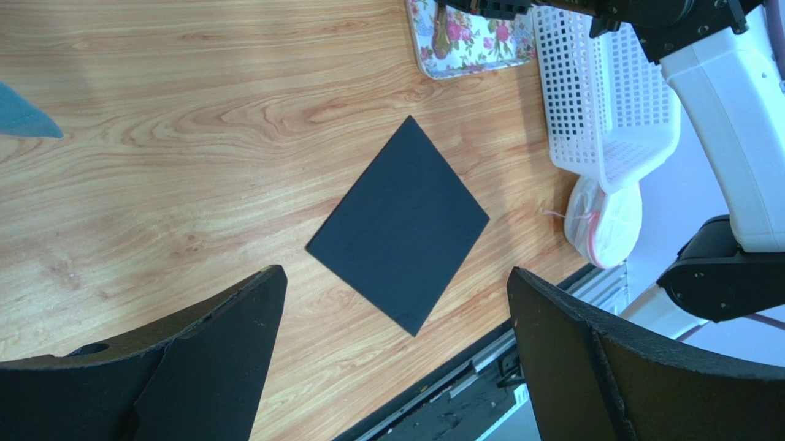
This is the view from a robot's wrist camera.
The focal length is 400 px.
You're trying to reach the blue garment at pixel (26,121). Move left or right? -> Left.
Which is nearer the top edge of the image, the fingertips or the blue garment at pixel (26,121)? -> The blue garment at pixel (26,121).
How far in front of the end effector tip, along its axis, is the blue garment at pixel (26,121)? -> 7.1 cm.
